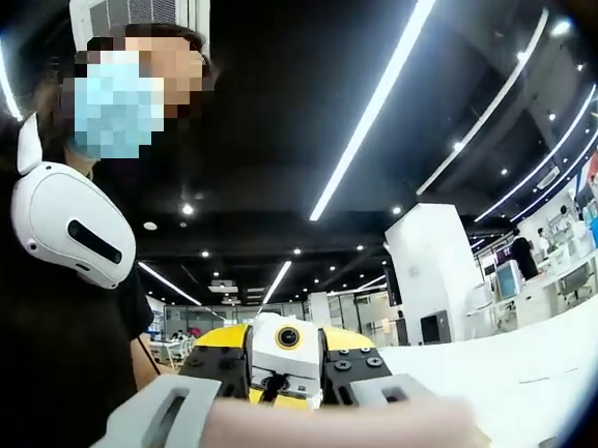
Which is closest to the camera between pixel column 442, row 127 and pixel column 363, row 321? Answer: pixel column 442, row 127
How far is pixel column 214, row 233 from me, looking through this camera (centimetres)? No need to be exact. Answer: 365 centimetres
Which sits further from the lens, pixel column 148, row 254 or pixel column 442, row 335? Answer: pixel column 148, row 254
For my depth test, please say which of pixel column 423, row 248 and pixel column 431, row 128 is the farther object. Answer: pixel column 423, row 248
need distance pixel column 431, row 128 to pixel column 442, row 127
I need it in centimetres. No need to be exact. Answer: 16 centimetres
